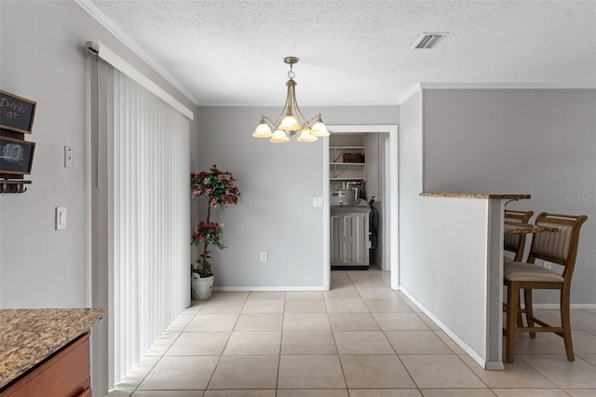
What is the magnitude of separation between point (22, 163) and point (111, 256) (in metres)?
0.89

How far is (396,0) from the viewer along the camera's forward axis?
2051mm

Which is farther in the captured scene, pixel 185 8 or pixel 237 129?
pixel 237 129

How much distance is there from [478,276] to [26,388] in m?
2.55

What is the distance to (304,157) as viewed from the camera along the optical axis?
4359mm

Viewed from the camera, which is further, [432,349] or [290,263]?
[290,263]

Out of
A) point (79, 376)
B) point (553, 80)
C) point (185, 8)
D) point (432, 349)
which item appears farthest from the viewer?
point (553, 80)

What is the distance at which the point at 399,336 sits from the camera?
2994 millimetres

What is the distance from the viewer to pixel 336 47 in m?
2.70

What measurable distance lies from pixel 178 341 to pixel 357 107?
3219 mm

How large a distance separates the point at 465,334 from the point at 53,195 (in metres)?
2.86

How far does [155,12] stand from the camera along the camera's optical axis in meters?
2.18

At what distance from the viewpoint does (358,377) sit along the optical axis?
2.33 meters

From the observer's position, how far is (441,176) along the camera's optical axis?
3740 mm

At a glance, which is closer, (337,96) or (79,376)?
(79,376)

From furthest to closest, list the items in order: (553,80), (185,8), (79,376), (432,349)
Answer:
(553,80)
(432,349)
(185,8)
(79,376)

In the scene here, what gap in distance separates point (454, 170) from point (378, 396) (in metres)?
2.50

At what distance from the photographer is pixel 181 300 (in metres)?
3.56

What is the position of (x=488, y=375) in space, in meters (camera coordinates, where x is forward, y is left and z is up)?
(2.36, -1.27, -1.17)

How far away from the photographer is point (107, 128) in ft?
6.97

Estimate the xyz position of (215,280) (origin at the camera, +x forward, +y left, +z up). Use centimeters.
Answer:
(439, 102, -102)

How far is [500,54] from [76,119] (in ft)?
10.2

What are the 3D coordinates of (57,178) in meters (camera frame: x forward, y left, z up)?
(1.75, 1.19, 0.10)
